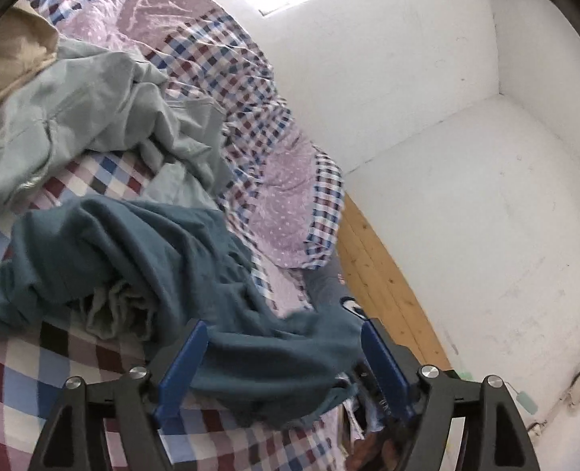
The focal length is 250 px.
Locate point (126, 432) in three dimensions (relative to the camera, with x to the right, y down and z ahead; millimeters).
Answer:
(-43, 51, 38)

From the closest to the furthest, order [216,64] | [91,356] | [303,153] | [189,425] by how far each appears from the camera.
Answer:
[91,356]
[189,425]
[216,64]
[303,153]

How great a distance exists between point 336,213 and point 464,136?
4.521ft

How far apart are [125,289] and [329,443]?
44.3cm

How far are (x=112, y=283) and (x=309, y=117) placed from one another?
1349 mm

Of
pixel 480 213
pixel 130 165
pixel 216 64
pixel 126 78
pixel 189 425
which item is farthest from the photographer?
pixel 480 213

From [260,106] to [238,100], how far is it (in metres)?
0.095

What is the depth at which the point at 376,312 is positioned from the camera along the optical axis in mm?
1078

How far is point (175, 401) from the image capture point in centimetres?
6.4

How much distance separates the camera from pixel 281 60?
98.2cm

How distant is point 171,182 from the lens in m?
0.352

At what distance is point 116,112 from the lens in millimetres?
228

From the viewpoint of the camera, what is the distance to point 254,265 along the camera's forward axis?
584 mm

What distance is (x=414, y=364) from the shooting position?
0.071 m

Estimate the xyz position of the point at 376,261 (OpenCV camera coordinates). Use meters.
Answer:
(0.448, 0.127, 1.216)

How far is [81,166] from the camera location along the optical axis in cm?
20.7

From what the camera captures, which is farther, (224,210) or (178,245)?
(224,210)

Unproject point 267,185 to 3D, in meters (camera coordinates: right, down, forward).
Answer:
(-0.075, -0.169, 0.827)

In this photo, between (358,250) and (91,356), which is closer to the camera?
(91,356)

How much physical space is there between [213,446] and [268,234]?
26.53 inches

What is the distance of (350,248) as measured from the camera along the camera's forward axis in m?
1.309

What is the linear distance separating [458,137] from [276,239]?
1.602m

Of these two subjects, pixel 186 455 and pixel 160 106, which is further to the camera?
pixel 160 106
